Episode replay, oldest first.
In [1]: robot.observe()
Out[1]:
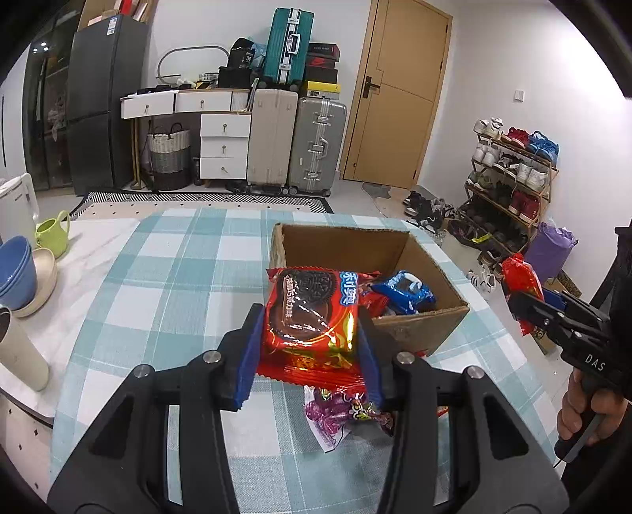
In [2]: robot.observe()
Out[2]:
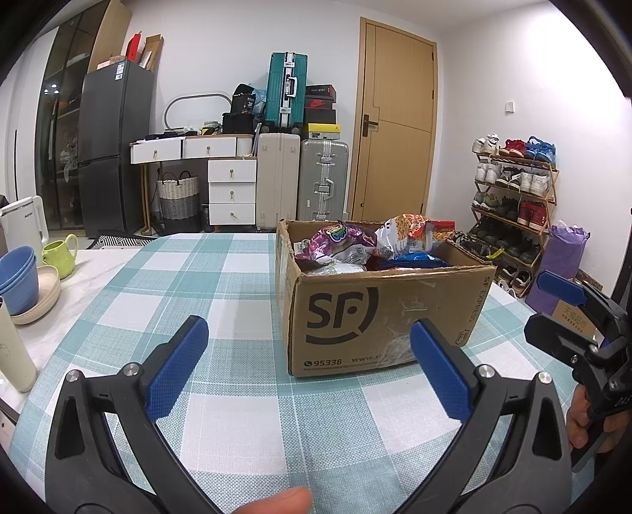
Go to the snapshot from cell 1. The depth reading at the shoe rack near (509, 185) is 152.3 centimetres.
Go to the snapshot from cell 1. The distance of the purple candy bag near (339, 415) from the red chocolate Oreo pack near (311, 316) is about 18.7 centimetres.
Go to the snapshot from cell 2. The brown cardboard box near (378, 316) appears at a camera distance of 21.3 centimetres.
